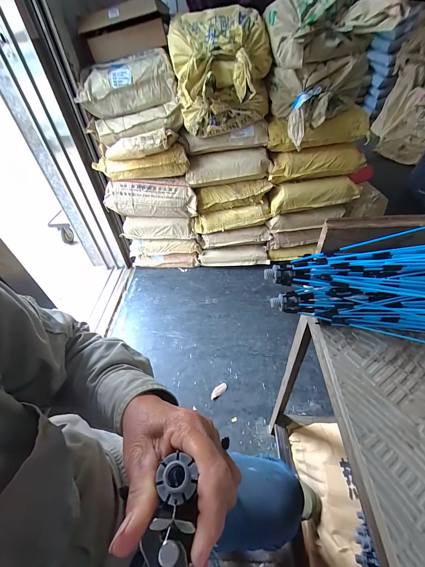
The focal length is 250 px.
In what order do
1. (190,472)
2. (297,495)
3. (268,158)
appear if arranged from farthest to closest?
(268,158) > (297,495) > (190,472)

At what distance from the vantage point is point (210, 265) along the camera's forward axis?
1.511 meters

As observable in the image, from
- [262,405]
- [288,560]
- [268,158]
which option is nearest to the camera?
[288,560]

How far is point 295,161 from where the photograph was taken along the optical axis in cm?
114.1

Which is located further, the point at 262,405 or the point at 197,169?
the point at 197,169

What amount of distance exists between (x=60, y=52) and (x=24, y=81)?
0.582 feet

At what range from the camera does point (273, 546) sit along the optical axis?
1.261 ft

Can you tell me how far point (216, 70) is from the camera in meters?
0.821

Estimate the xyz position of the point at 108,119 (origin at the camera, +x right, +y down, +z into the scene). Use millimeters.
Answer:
(-436, -683, 1029)

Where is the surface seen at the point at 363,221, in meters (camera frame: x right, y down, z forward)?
(0.204, -0.083, 0.333)

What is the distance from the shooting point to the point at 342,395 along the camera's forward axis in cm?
27.2

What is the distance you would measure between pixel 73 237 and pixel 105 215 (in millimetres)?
688

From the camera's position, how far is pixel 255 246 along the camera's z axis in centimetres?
142.2

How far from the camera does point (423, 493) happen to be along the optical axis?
0.214 m

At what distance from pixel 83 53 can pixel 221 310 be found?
1.208 metres

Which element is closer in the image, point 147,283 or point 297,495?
point 297,495

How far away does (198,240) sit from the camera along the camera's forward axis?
141.8 cm

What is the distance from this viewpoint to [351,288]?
304 millimetres

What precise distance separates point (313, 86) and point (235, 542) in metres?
1.299

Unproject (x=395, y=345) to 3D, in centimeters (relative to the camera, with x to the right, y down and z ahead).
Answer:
(22.9, 7.8, 30.9)

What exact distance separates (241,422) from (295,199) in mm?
1045

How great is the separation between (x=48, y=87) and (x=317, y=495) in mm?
1610

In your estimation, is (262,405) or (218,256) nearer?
(262,405)
